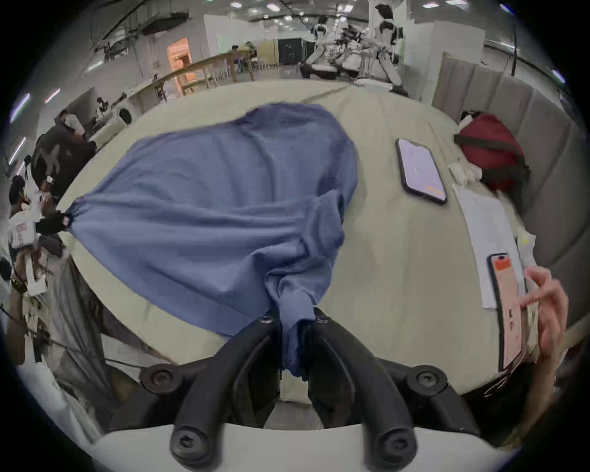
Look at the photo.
How much farther from the camera is pixel (344, 127) than pixel (430, 328) (cm)? Reply in plain English.
About 19.0 centimetres.
How much farther from the camera is pixel (431, 196) than pixel (320, 216) (cm)? Reply in plain English.
About 5.8 centimetres.
How much farther from the camera is pixel (443, 179) than pixel (178, 186) (cm)? Reply in plain English.
About 3.8 centimetres.
How far is pixel (159, 211) from me, looking through this camera (cm)? Reply in plain English.
The depth is 15.9 centimetres.
